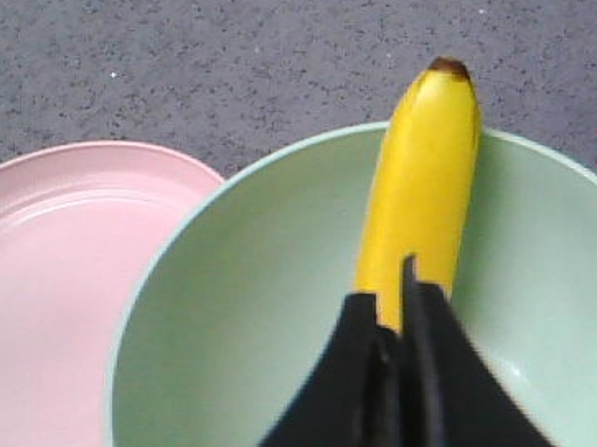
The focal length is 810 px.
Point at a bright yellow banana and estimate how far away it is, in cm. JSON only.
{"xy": [427, 155], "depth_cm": 30.3}
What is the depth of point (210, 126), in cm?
48.1
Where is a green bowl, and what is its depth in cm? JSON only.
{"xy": [578, 305], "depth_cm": 33.2}
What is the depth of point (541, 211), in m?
0.33
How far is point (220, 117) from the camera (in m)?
0.49
